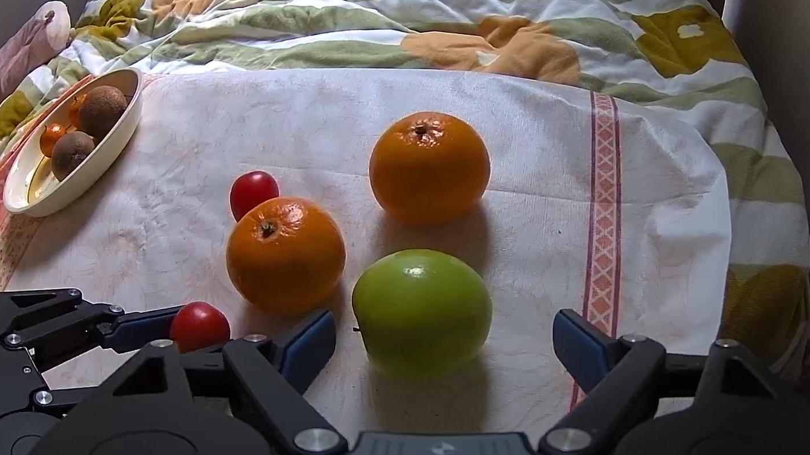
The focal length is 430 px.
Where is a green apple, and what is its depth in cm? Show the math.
Pixel: (423, 308)
Edge pixels: (360, 332), (487, 290)
Size in pixels = √((487 - 360)² + (332 - 290)²) = 134 px
Actual size ≈ 5.2 cm
Depth = focal length × actual size / size in pixels = 430 × 5.2 / 134 = 16.7 cm
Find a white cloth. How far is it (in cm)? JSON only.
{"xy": [142, 243], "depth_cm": 24.4}
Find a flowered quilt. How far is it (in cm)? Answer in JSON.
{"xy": [595, 7], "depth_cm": 64.2}
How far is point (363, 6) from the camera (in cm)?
78.2
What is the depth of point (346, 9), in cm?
76.3
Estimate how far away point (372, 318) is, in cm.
15.8
